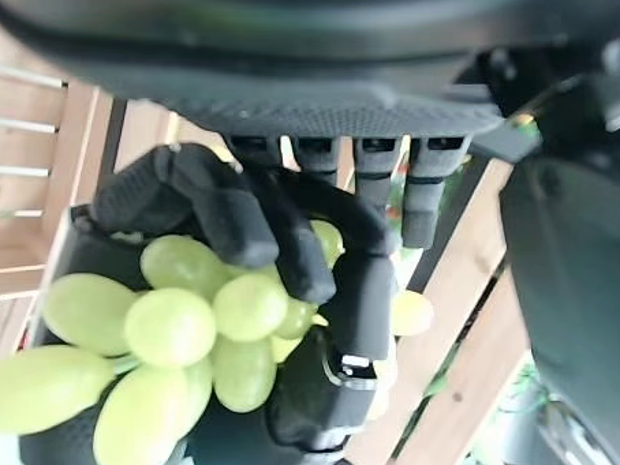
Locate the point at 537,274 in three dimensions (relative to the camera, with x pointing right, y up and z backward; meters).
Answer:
(0.042, -0.008, -0.073)

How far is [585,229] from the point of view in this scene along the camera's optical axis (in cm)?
5.8

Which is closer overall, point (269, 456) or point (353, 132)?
point (353, 132)

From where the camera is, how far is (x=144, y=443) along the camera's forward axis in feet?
0.340

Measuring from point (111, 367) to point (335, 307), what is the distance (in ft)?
0.213

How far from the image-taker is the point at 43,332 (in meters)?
0.117

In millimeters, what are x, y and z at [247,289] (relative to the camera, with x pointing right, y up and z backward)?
(-17, -16, -118)

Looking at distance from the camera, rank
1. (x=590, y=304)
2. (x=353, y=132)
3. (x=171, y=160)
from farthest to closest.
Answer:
(x=171, y=160), (x=353, y=132), (x=590, y=304)

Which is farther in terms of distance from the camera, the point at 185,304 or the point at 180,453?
the point at 180,453

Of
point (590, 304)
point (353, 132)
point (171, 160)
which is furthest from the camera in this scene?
point (171, 160)

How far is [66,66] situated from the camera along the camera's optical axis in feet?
0.189

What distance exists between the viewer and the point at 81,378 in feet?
0.350

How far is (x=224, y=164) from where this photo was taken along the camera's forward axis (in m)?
0.126

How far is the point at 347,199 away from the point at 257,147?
3.5 centimetres

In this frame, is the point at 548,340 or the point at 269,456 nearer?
the point at 548,340

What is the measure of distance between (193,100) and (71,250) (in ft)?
0.308

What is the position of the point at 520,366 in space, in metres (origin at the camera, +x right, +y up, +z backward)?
(0.227, -0.143, -0.421)

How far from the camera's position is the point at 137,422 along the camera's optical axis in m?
0.104

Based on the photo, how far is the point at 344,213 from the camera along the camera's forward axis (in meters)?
0.138

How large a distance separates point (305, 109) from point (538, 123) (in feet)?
0.120

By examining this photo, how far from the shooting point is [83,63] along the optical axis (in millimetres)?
56

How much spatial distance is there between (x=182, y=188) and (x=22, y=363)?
58mm

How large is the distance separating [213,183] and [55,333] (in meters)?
0.058
